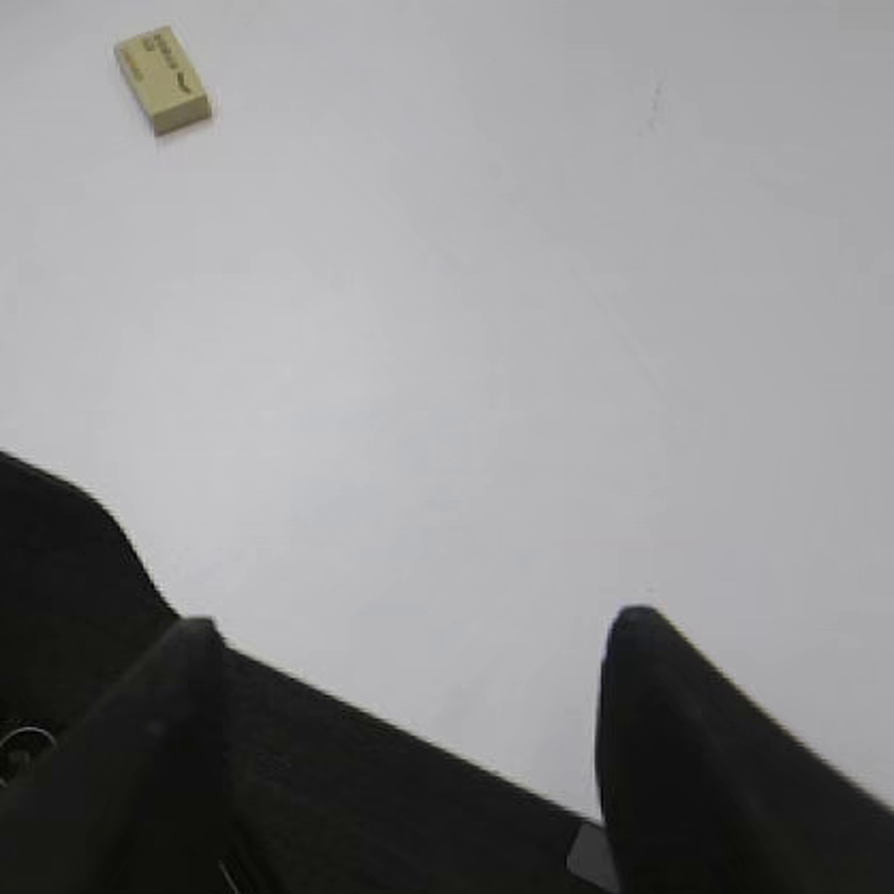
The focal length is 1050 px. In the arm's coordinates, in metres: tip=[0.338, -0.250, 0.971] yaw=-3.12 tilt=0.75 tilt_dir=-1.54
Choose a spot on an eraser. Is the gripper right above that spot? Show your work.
Eraser: at (163, 80)
Where the gripper would land: (408, 808)
Offset right in the image ≈ -0.083 m
Offset up in the image ≈ 0.224 m
Image right, in the arm's axes = (cos(yaw), sin(yaw)) = (cos(-3.12), sin(-3.12)) = (-1.000, -0.022)
Image up, in the arm's axes = (-sin(yaw), cos(yaw)) = (0.022, -1.000)
Move = offset right × image right + offset up × image up = -0.083 × (-1.000, -0.022) + 0.224 × (0.022, -1.000) = (0.088, -0.222) m
New position = tip + move = (0.338, -0.250) + (0.088, -0.222) = (0.426, -0.472) m
Distance to move = √(0.088² + (-0.222)²) = 0.239 m
Lined up (within 0.02 m)? 0.239 ≥ 0.02, so no
